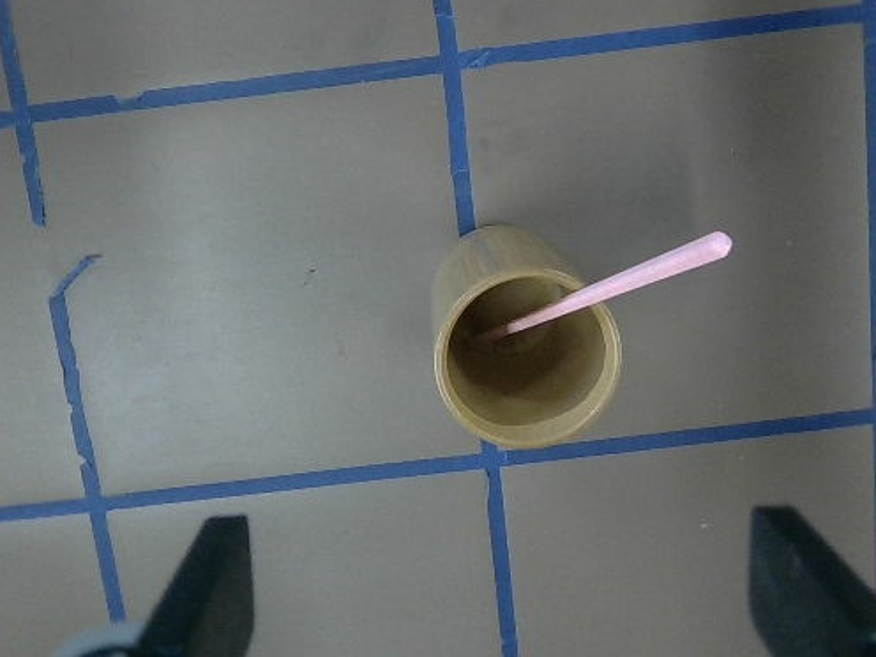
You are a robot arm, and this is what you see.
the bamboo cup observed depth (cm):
44.8
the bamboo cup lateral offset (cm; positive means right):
3.6
